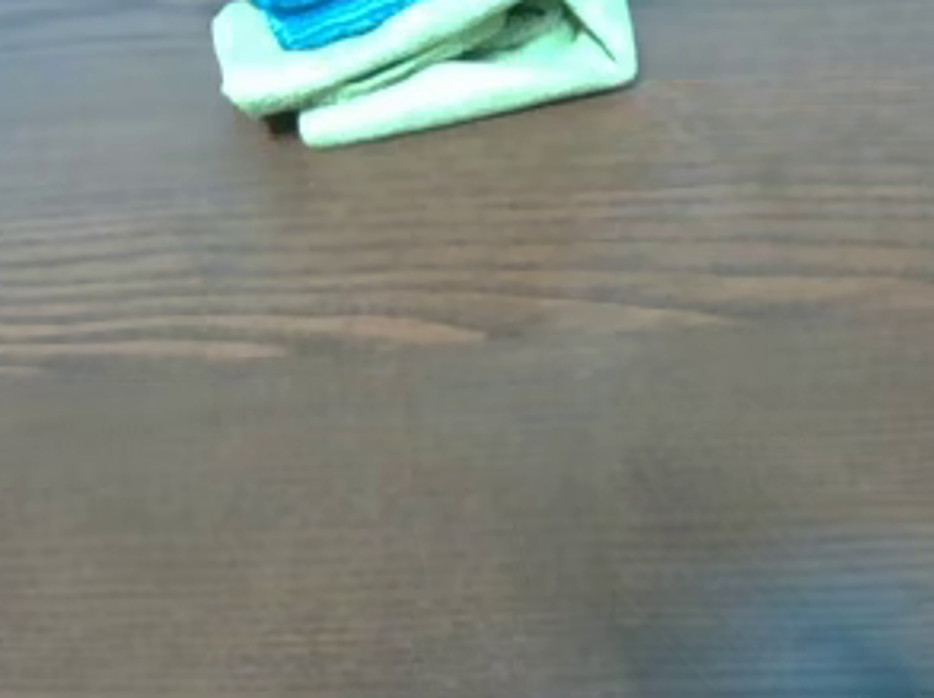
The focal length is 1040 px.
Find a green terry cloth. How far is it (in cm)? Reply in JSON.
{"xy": [505, 46], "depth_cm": 39.1}
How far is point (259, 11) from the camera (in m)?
0.381
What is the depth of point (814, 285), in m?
0.322
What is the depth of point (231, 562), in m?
0.268
